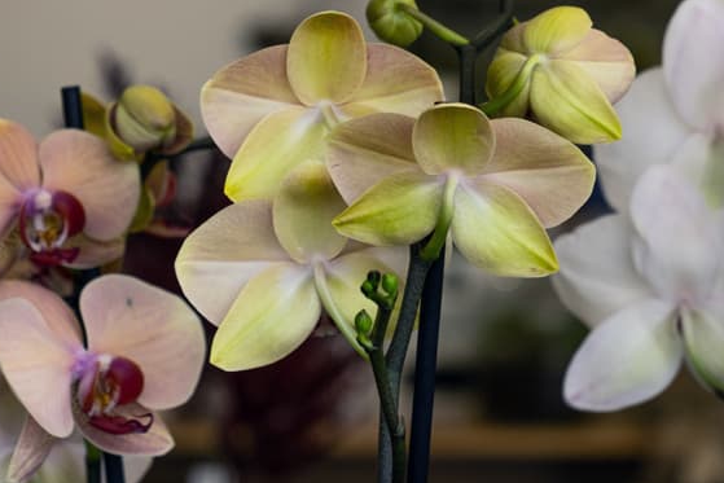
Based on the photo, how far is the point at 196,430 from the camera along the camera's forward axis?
3.06m

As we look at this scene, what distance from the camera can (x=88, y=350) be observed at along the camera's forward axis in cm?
45

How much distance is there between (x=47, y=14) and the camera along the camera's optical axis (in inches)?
189

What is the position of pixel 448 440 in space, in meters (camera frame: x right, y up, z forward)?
(0.17, -0.40, 3.22)

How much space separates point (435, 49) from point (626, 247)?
14.9ft

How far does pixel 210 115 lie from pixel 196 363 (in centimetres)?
8

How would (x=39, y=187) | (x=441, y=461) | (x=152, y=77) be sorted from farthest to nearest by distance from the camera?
(x=152, y=77)
(x=441, y=461)
(x=39, y=187)

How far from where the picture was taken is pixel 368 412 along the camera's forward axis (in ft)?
4.59

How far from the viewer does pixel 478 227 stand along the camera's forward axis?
0.39 meters

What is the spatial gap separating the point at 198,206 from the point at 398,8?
570 mm

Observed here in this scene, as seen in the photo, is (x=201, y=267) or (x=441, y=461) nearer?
(x=201, y=267)

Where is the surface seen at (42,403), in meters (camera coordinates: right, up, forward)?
(-0.09, -0.04, 0.43)

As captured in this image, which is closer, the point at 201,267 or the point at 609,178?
the point at 201,267

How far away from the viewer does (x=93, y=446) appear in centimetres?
46

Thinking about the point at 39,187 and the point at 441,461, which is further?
the point at 441,461

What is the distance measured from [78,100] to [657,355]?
198 mm

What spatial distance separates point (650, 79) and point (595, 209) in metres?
3.46

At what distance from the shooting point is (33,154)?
460 millimetres

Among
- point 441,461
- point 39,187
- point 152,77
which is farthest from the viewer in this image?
point 152,77

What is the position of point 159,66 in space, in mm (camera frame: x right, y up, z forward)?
(-612, 531, 4861)

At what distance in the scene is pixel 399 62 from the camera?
418mm

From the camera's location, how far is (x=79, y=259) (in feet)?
1.54

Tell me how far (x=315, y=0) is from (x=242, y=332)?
4470mm
